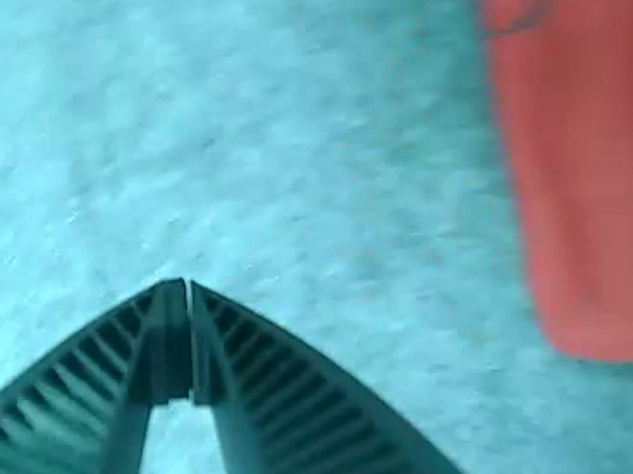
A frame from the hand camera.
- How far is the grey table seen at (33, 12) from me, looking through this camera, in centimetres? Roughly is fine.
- 24 centimetres
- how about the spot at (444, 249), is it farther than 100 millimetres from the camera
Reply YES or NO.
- YES
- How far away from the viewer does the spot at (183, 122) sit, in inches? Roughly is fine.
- 10 inches
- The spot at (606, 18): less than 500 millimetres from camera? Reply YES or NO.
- YES
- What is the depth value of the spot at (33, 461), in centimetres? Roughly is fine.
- 9 centimetres
